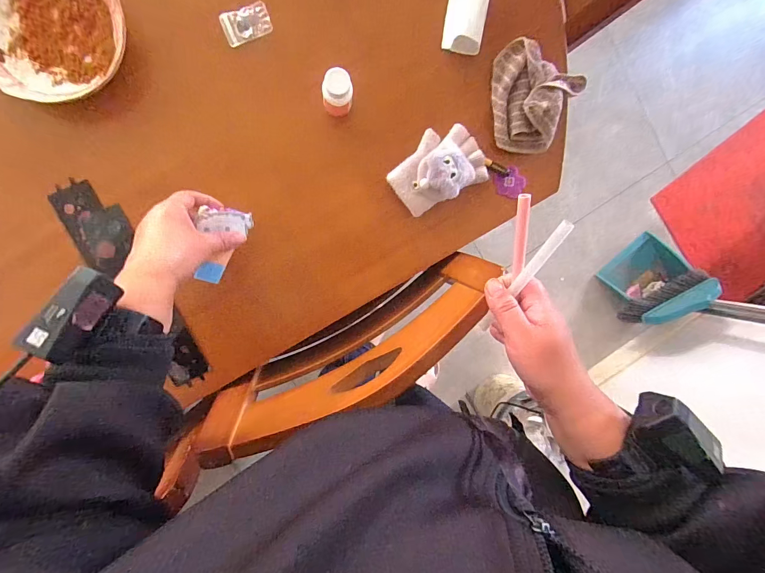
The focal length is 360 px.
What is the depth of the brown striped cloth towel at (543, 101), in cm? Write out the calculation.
Edges: (524, 36), (524, 154)
Physical size ≈ 15.7 cm
Apparent size = 154 - 36 = 118 px
Depth = focal length · physical size / apparent size = 360 · 15.7 / 118 = 47.9 cm
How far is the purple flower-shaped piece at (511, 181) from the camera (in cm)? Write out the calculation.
Edges: (493, 182), (527, 182)
Physical size ≈ 4.8 cm
Apparent size = 527 - 493 = 34 px
Depth = focal length · physical size / apparent size = 360 · 4.8 / 34 = 50.8 cm
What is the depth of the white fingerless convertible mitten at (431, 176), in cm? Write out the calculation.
Edges: (391, 188), (477, 141)
Physical size ≈ 12.9 cm
Apparent size = √((477 - 391)² + (188 - 141)²) = 98 px
Depth = focal length · physical size / apparent size = 360 · 12.9 / 98 = 47.4 cm
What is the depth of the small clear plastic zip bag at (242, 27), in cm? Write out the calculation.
Edges: (223, 32), (269, 15)
Physical size ≈ 6.2 cm
Apparent size = √((269 - 223)² + (32 - 15)²) = 49 px
Depth = focal length · physical size / apparent size = 360 · 6.2 / 49 = 45.6 cm
